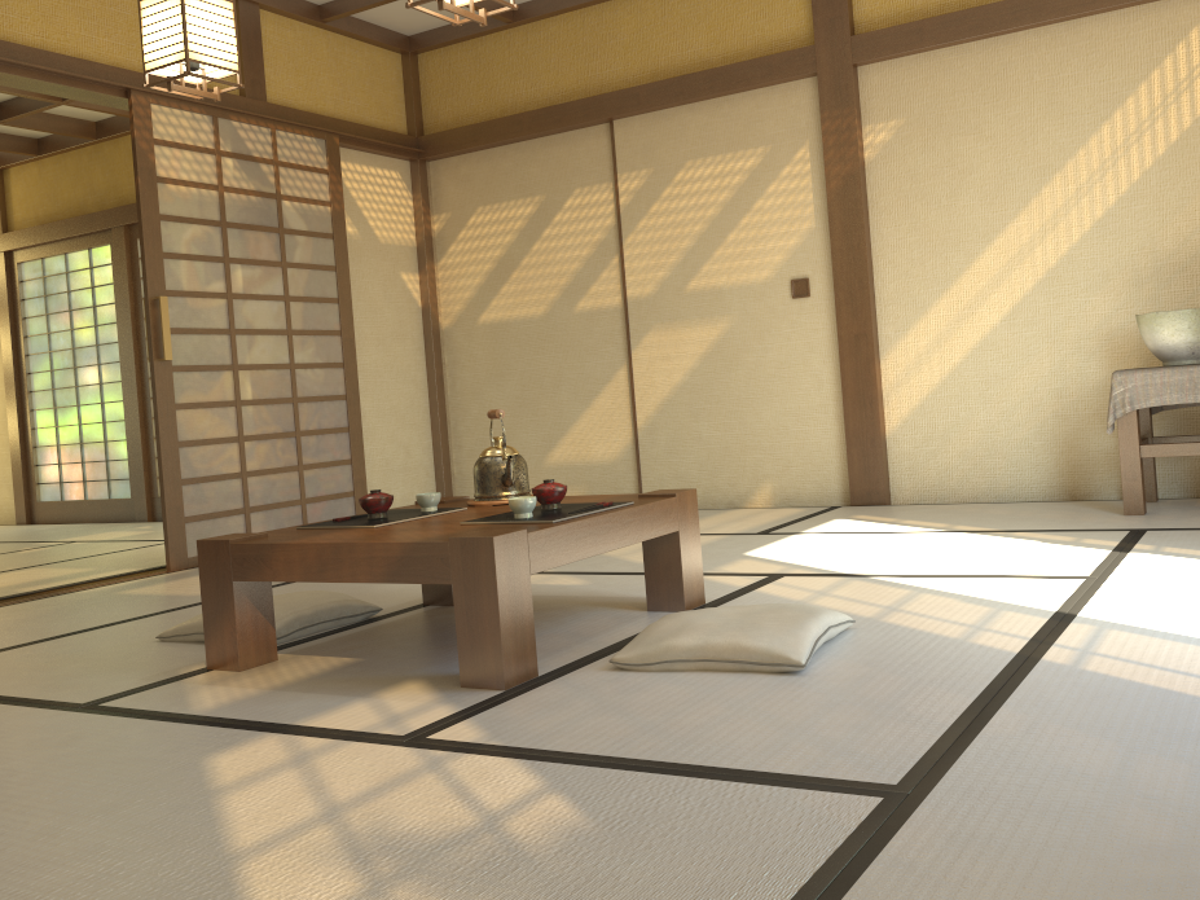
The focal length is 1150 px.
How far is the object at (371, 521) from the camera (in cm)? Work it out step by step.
Opposite edges: (314, 529), (463, 505)
Physical size ≈ 44.5 cm
Size in pixels = √((463 − 314)² + (529 − 505)²) = 151 px
Depth = focal length × physical size ÷ size in pixels = 1150 × 44.5 ÷ 151 = 338.9 cm
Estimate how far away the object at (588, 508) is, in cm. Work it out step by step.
Opposite edges: (567, 511), (616, 505)
Physical size ≈ 13.2 cm
Size in pixels = √((616 − 567)² + (511 − 505)²) = 49 px
Depth = focal length × physical size ÷ size in pixels = 1150 × 13.2 ÷ 49 = 309.8 cm
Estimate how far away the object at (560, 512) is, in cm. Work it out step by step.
Opposite edges: (477, 522), (627, 501)
Physical size ≈ 41.2 cm
Size in pixels = √((627 − 477)² + (522 − 501)²) = 151 px
Depth = focal length × physical size ÷ size in pixels = 1150 × 41.2 ÷ 151 = 313.8 cm
